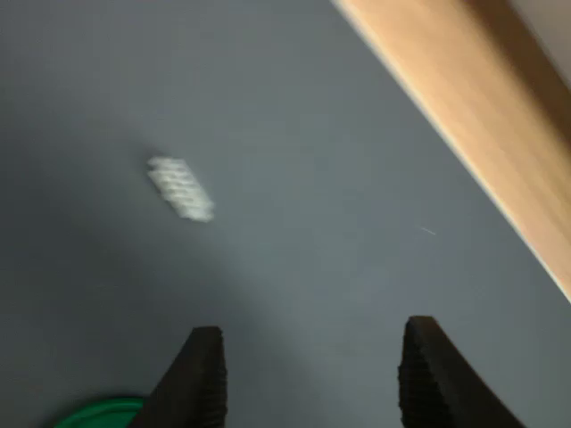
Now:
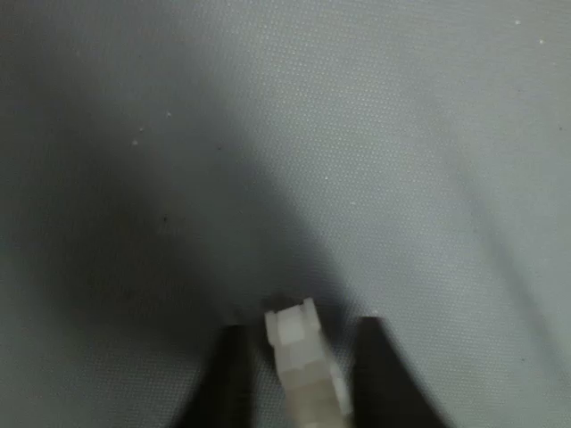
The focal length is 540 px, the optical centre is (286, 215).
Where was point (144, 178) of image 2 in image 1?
[72, 110]
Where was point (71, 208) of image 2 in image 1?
[37, 128]
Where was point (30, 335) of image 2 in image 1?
[23, 196]
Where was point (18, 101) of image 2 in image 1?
[7, 79]
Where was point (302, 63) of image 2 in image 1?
[141, 49]
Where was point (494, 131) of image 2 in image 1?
[241, 72]
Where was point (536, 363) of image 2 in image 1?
[291, 188]
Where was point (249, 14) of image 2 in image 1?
[112, 29]
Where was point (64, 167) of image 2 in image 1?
[32, 108]
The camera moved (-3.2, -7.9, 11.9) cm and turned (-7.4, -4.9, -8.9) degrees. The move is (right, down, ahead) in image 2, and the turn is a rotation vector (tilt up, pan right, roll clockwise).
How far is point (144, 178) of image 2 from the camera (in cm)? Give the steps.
In image 1: (72, 110)
Lens distortion: small
Without the rotation = (72, 110) rotated by (7.4, 4.9, 8.9) degrees = (141, 11)
Parallax in y = 11 - 178 = -167 px
Pixels from centre = 11 - 215 = -204 px
Depth = (focal length * move down - pixels from centre * move ahead) / parallax = (540 * (-7.9) - (-204) * 11.9) / (-167) = (-4266 - (-2427.6)) / (-167) = -1838.4 / (-167) = 11.0 cm
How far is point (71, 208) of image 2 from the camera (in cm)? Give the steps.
In image 1: (37, 128)
Lens distortion: small
Without the rotation = (37, 128) rotated by (7.4, 4.9, 8.9) degrees = (105, 25)
Parallax in y = 25 - 208 = -183 px
Pixels from centre = 25 - 215 = -190 px
Depth = (focal length * move down - pixels from centre * move ahead) / parallax = (540 * (-7.9) - (-190) * 11.9) / (-183) = (-4266 - (-2261)) / (-183) = -2005 / (-183) = 11.0 cm
